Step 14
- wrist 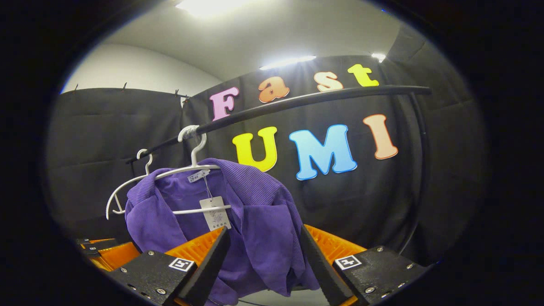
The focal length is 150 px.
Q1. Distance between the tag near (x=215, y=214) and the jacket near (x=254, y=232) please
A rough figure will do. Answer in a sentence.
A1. My estimate is 98 mm.

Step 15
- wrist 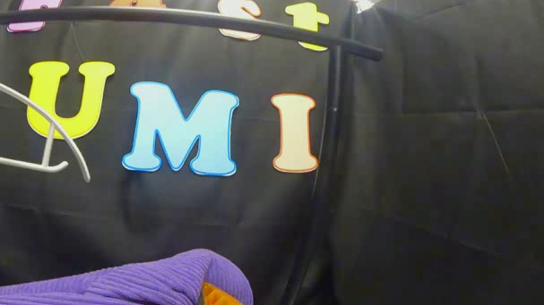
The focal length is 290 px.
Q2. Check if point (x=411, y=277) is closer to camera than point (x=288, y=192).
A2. yes

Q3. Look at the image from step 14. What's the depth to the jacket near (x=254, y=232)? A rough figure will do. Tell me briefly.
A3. Roughly 261 mm from the viewpoint.

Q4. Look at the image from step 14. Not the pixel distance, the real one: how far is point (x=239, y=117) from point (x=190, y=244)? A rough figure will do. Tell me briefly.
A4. About 219 mm.

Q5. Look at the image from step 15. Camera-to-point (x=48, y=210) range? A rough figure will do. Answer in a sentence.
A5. It's 675 mm away.

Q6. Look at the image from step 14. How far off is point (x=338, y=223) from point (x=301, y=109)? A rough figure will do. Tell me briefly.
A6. Somewhere around 829 mm.

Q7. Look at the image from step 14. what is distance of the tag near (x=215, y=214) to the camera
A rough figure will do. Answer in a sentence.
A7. It's 280 mm away.

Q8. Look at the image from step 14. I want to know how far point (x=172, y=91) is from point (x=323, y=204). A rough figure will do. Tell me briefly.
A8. Around 1764 mm, point to point.

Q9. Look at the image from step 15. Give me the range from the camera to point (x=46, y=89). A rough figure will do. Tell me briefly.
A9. Roughly 747 mm.

